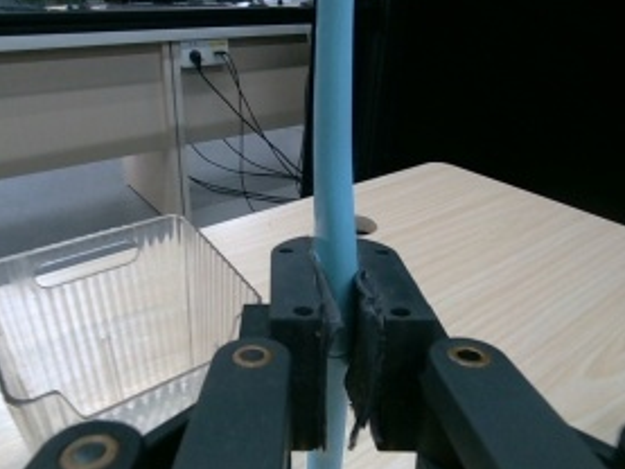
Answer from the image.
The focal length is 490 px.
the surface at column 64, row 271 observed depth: 0.25m
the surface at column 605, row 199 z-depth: 1.05m
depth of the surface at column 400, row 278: 0.09m
